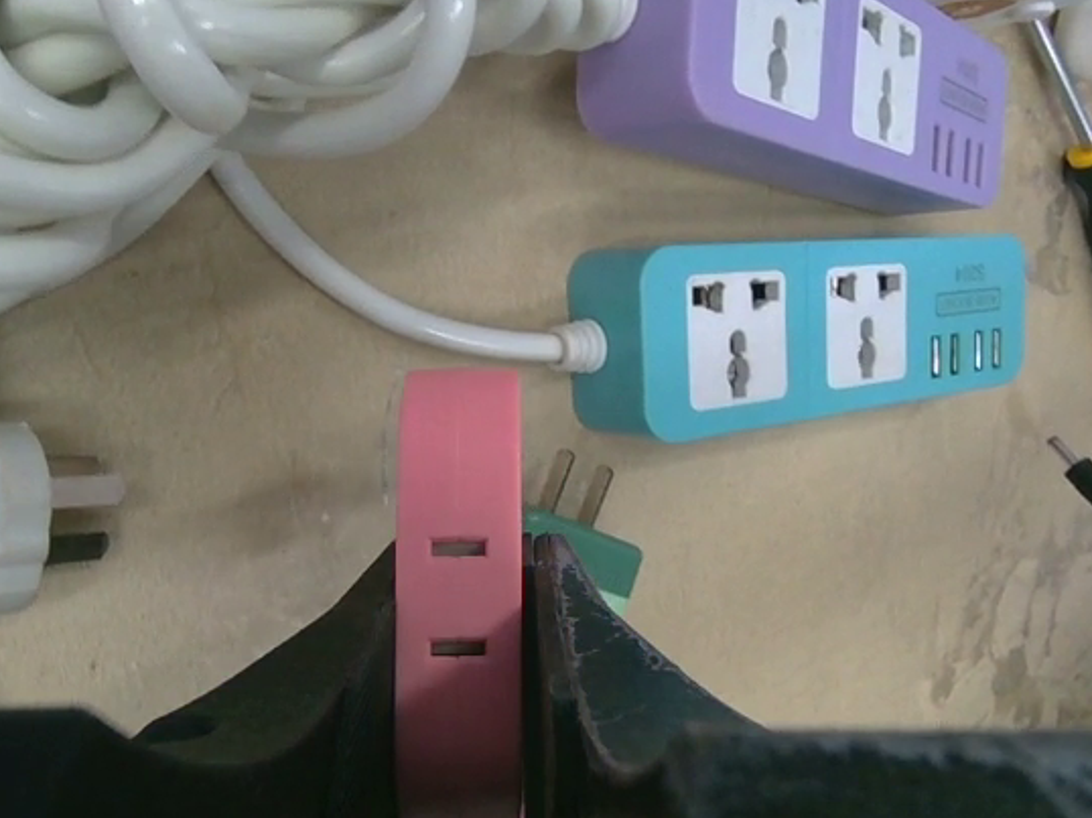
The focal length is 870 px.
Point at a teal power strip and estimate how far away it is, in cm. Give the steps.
Location: (778, 333)
Edge pixels: (794, 242), (802, 418)
Span in the image = √((802 - 794)² + (418 - 242)²) = 176 px
Real span ≈ 4.7 cm
Depth = focal length · real span / span in the image = 870 · 4.7 / 176 = 23.2 cm
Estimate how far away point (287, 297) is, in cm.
19.5
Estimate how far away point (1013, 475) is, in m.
0.347
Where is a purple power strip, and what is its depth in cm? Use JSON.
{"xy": [788, 76], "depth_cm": 19.1}
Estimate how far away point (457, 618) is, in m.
0.111
